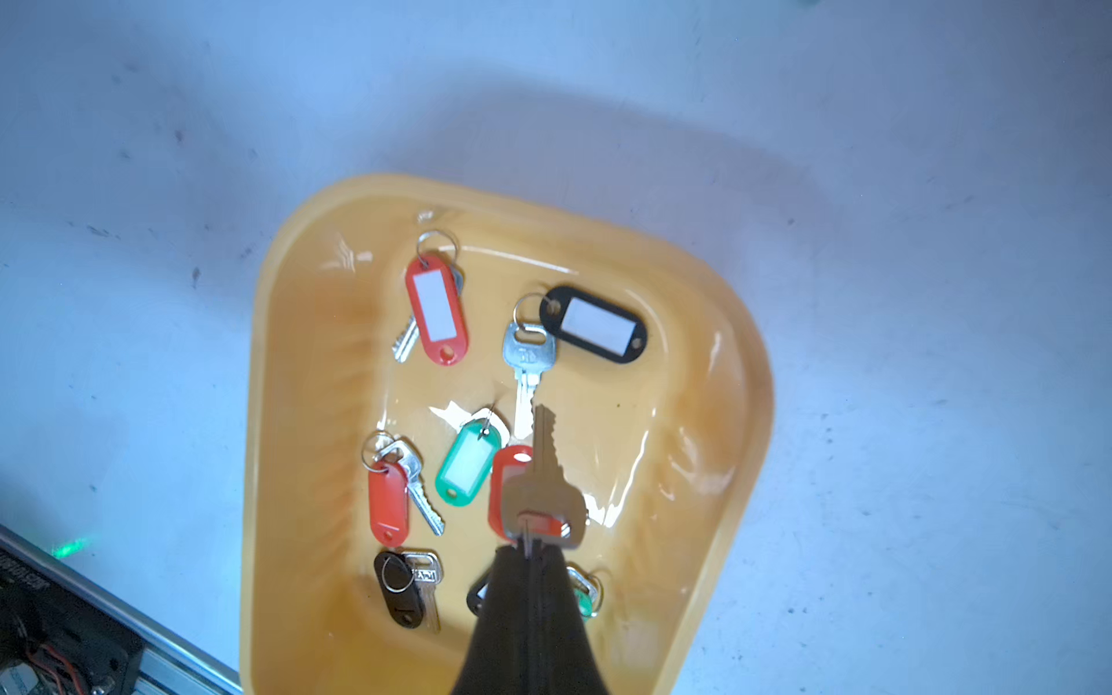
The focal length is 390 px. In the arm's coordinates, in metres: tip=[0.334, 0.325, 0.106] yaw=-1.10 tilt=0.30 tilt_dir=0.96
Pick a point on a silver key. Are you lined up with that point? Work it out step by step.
Silver key: at (545, 482)
Going straight down, the gripper lands at: (569, 419)
Error right in the image ≈ 0.000 m
Error up in the image ≈ 0.015 m (measured in the arm's xy plane; from this camera angle, the point appears below the landing spot)
Image right, in the arm's axes = (cos(yaw), sin(yaw)) = (cos(-1.10), sin(-1.10)) = (0.454, -0.891)
Image up, in the arm's axes = (-sin(yaw), cos(yaw)) = (0.891, 0.454)
Move = error right × image right + error up × image up = 0.000 × (0.454, -0.891) + 0.015 × (0.891, 0.454) = (0.013, 0.007) m
Target = tip + move = (0.334, 0.325) + (0.013, 0.007) = (0.347, 0.332) m
Length of the move = √(0.013² + 0.007²) = 0.015 m
Lined up (within 0.02 m)? 0.015 < 0.02, so yes
